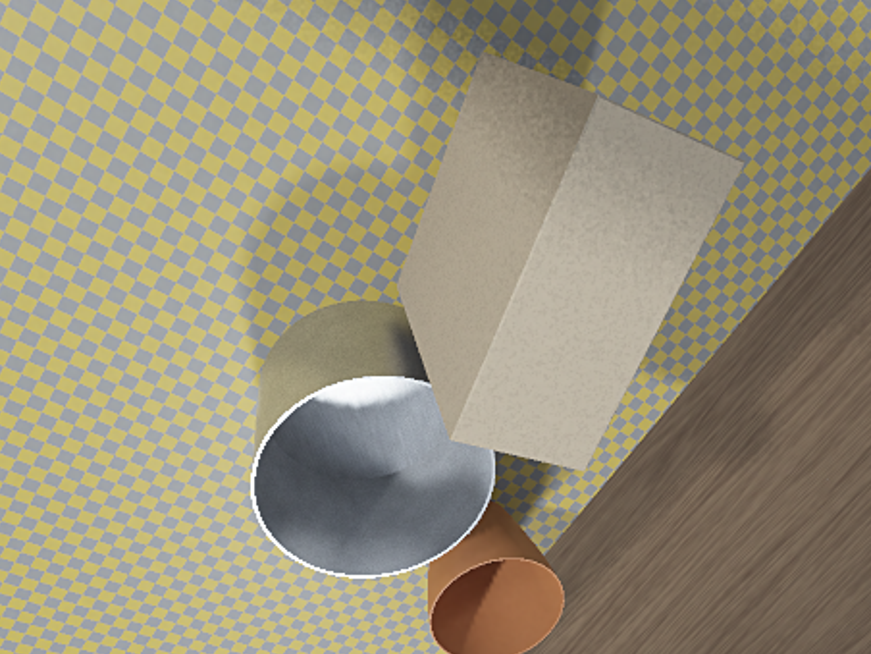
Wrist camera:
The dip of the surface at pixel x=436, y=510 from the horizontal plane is 90°.
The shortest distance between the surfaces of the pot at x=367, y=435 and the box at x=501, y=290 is 1.2 centimeters.
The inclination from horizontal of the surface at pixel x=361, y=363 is 90°.
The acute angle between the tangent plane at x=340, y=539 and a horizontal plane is 90°.
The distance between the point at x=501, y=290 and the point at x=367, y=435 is 22.7 centimeters.
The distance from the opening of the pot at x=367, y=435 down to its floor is 9.4 centimeters.
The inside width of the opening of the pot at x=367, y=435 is 12.3 centimeters.
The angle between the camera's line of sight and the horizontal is 65°.
